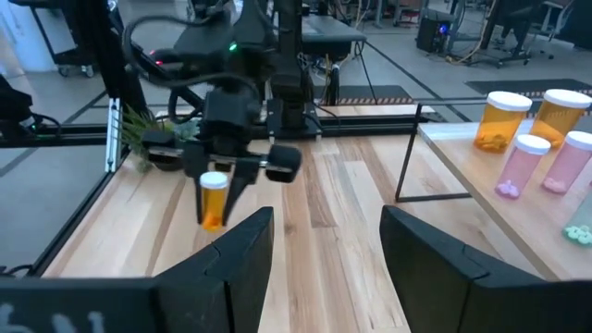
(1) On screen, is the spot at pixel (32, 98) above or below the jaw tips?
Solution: above
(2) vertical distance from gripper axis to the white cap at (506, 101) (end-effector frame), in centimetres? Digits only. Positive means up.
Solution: 0.7
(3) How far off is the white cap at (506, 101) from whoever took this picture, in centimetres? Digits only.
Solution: 35.0
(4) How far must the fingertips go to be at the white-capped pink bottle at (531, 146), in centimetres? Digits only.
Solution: 26.0
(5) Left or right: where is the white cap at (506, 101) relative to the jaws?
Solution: right
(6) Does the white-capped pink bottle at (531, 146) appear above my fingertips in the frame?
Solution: yes
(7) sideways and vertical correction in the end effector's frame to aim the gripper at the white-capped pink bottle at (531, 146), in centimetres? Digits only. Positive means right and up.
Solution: (19.9, -2.1)
